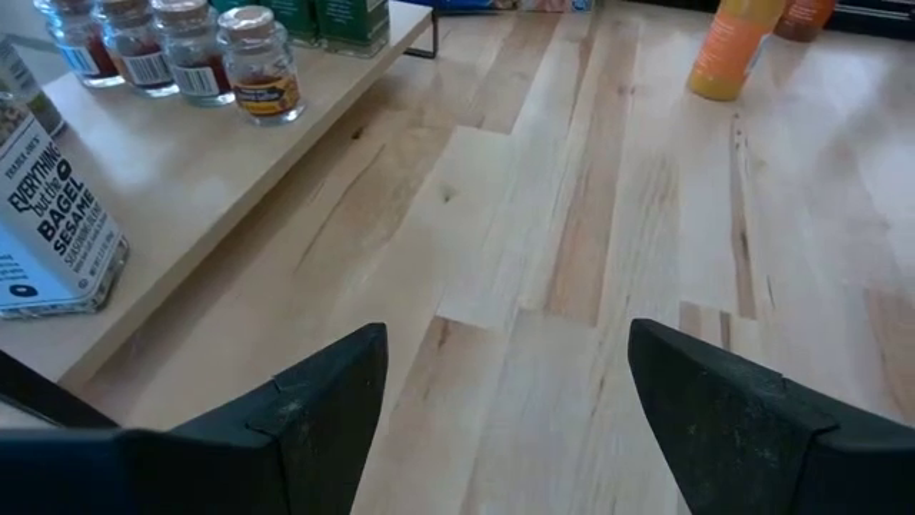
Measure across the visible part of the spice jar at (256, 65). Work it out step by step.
Actual size ≈ 3.7 cm
Opposite edges: (229, 73), (292, 57)
Size in the image = √((292 - 229)² + (73 - 57)²) = 65 px
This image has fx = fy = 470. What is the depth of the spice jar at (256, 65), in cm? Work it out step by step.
Depth = focal length · actual size / size in the image = 470 · 3.7 / 65 = 26.8 cm
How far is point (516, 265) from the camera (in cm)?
28.2
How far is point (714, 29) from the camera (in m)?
0.389
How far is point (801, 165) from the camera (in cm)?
35.5
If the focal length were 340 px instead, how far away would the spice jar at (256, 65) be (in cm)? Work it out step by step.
Depth = focal length · actual size / size in the image = 340 · 3.7 / 65 = 19.4 cm
